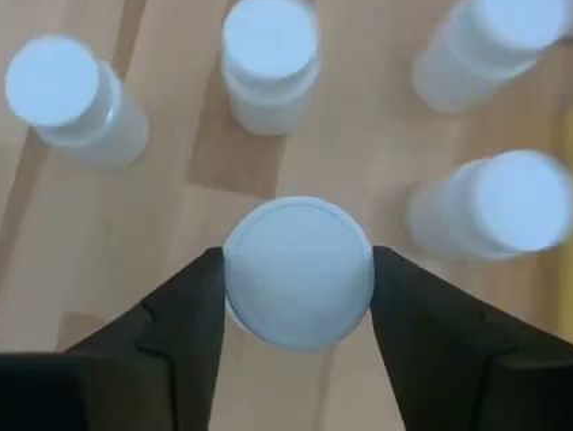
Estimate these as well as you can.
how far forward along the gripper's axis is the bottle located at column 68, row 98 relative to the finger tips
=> About 64 millimeters along the axis.
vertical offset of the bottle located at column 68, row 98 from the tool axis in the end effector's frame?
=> For the arm to point straight at the bottle located at column 68, row 98, its up/down shift in gripper coordinates is 30 millimeters up.
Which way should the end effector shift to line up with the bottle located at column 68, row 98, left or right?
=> Left, I think.
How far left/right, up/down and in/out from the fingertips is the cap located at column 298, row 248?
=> Move 1 millimeter left, 7 millimeters up and 4 millimeters back.
